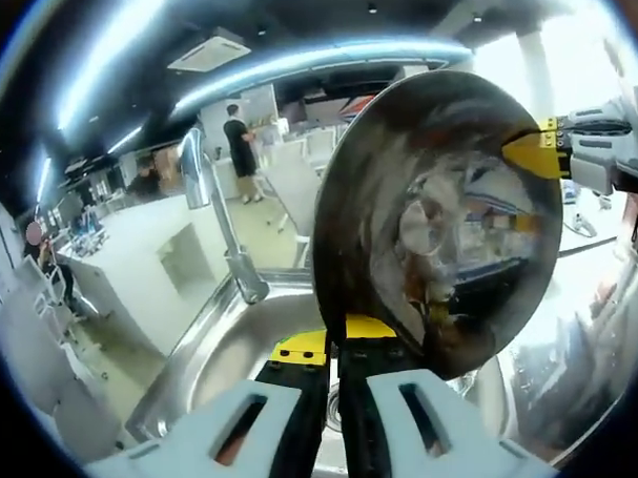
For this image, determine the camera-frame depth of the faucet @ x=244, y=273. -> It's about 36.7 centimeters away.
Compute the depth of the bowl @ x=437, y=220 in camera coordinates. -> It's 12.5 centimeters away.
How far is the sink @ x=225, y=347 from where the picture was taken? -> It's about 32.9 centimeters away.
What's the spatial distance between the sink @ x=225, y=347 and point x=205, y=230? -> Close to 145.4 centimeters.
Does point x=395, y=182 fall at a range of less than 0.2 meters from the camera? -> Yes.
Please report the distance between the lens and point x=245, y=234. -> It's roughly 254.6 centimeters from the lens.
